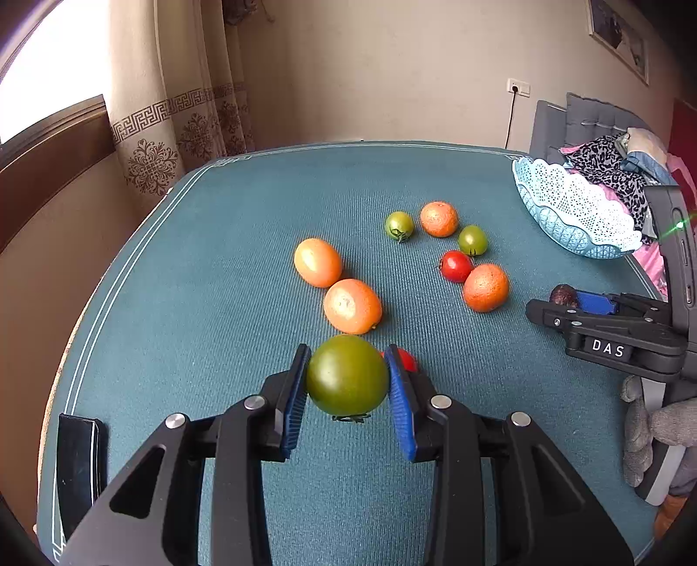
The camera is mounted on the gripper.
Query: Is it more than 19 cm from the camera to the surface at (x=374, y=221)? True or false?
Result: True.
Query: Quick one: the surface at (x=449, y=220) or the surface at (x=268, y=383), which is farther out from the camera?
Result: surface at (x=449, y=220)
Query: Depth estimate for the surface at (x=502, y=427), please. I need it in centimeters. Number only.
Result: 6.3
Query: is the surface at (x=334, y=242) more distant from the lens than the surface at (x=315, y=247)
True or false?
Result: True.
